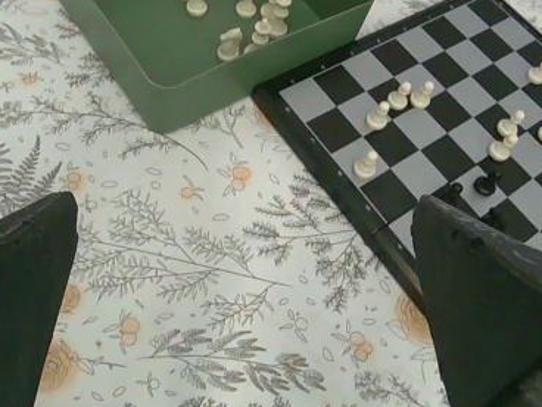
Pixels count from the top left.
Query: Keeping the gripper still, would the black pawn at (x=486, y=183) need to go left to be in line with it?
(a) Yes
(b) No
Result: a
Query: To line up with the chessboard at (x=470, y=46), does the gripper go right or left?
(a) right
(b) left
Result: a
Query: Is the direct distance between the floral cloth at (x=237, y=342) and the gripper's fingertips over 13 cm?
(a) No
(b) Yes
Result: b
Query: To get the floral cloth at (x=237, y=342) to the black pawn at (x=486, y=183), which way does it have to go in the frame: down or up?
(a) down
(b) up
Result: b
